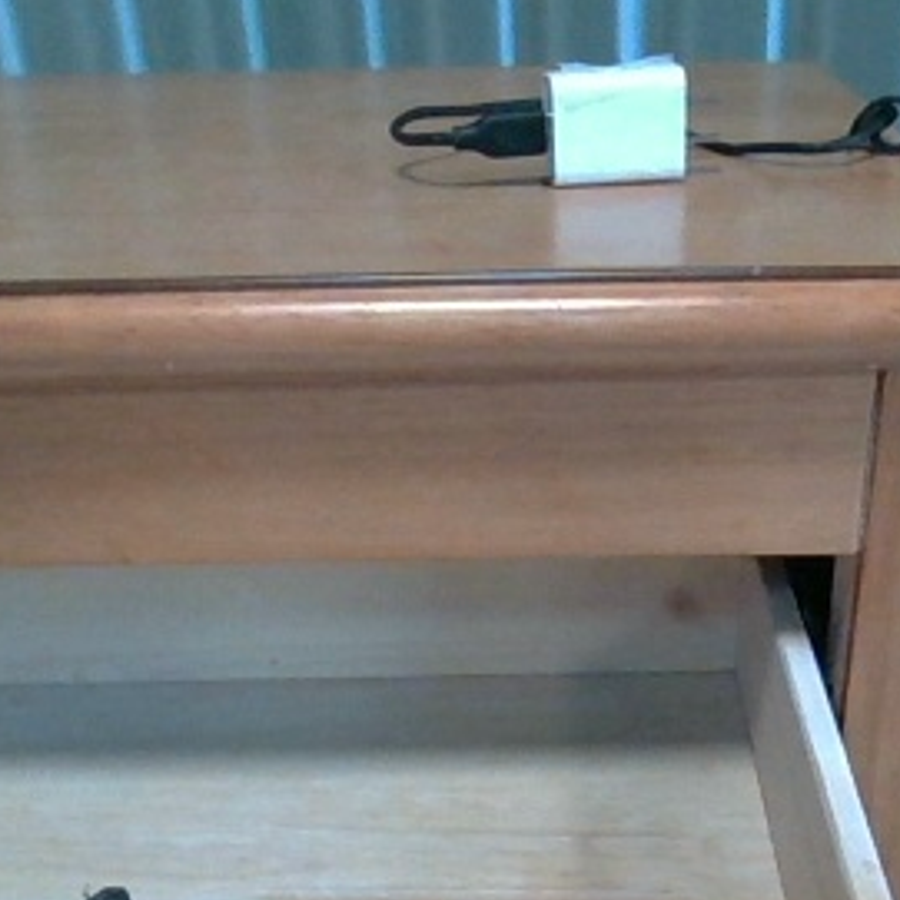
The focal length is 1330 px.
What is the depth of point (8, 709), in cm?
53.0
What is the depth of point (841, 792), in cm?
36.9
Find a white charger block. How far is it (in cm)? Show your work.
Pixel: (619, 121)
Edges: (553, 125), (686, 117)
Apparent size = √((686 − 553)² + (125 − 117)²) = 133 px
Physical size ≈ 4.5 cm
Depth = focal length × physical size / apparent size = 1330 × 4.5 / 133 = 45.0 cm
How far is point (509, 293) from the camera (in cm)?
36.2
